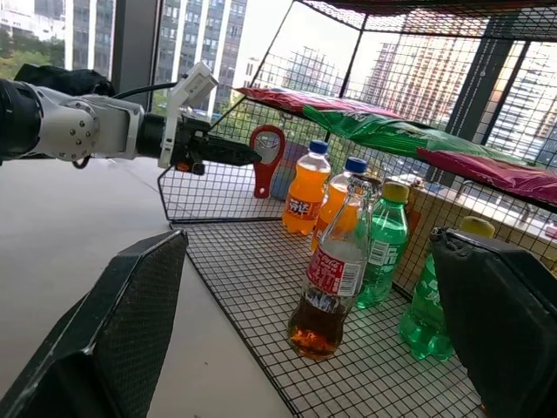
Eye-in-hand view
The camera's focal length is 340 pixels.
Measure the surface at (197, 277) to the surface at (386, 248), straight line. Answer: 22.2 centimetres
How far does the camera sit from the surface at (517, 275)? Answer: 6.7 centimetres
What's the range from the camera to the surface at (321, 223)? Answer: 47.9 centimetres
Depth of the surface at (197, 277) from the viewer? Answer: 40.1 centimetres
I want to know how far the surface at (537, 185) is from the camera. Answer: 19.1 centimetres
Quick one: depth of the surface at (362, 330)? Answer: 38.4 centimetres
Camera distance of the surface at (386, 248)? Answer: 39.5 centimetres
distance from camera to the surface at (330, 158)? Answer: 58.3 centimetres
